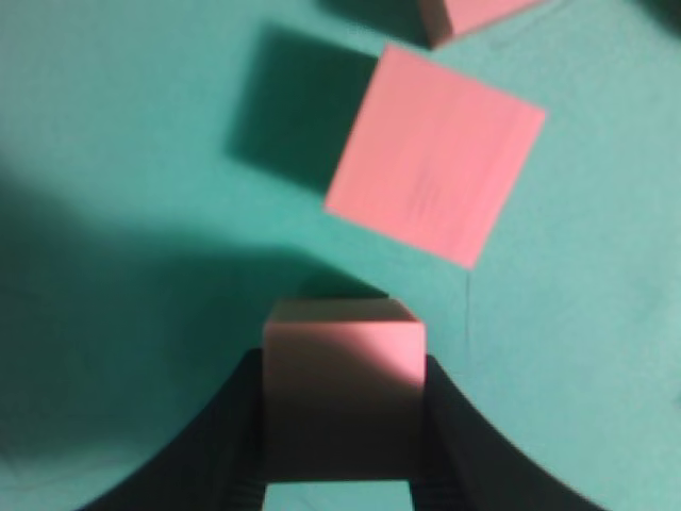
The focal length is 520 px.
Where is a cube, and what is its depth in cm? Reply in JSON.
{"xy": [438, 146], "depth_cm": 9.4}
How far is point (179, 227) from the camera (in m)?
0.127
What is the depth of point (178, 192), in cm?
12.5
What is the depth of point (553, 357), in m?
0.134
